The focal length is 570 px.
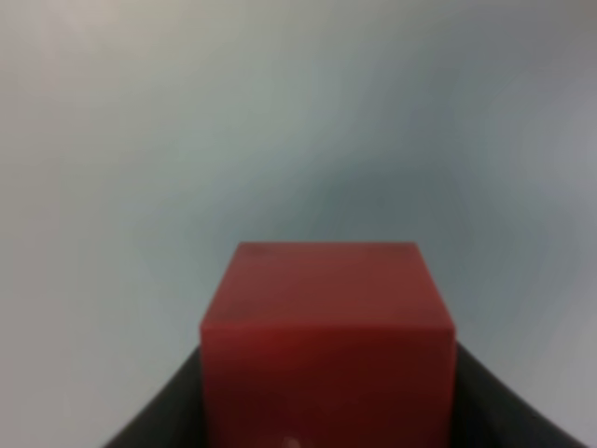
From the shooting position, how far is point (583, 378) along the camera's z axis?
0.250 metres

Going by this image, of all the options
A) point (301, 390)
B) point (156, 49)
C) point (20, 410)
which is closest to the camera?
point (301, 390)

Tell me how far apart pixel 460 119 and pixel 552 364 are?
119 millimetres

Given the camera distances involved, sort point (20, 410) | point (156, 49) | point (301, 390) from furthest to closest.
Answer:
point (20, 410) > point (156, 49) > point (301, 390)

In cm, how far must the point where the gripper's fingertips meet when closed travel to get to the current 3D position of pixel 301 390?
1.6

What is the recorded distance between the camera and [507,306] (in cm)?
23.1

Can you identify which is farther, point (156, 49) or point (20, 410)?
point (20, 410)

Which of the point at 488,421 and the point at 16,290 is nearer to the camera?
the point at 488,421

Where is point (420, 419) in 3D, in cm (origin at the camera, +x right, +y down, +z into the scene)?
(2.2, 3.6, 10.6)

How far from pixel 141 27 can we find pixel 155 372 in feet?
0.380

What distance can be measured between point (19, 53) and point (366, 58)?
0.353 ft

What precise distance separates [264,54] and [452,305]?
0.121 metres

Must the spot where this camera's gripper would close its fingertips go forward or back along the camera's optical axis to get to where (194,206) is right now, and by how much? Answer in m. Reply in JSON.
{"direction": "forward", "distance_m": 0.079}

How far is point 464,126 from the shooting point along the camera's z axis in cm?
20.0

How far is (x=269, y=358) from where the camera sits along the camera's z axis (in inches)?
4.06

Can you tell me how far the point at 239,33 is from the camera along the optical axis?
17.9 centimetres

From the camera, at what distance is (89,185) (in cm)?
19.2

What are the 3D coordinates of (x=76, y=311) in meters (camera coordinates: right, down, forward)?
(-0.082, 0.031, 0.208)

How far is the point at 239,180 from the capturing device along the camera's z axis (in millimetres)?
197

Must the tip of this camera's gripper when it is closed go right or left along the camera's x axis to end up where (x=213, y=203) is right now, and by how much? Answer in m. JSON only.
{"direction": "left", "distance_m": 0.033}

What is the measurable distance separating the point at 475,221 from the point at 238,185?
0.090 metres

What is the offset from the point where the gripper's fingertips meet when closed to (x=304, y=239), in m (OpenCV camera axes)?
(-0.001, -0.024, 0.090)

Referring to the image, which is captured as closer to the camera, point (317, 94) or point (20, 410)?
point (317, 94)

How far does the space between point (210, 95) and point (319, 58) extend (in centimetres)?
3.7

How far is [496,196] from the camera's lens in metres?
0.211

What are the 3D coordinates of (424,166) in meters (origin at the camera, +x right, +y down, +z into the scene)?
(0.045, -0.021, 0.204)

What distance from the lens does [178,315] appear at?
214 mm
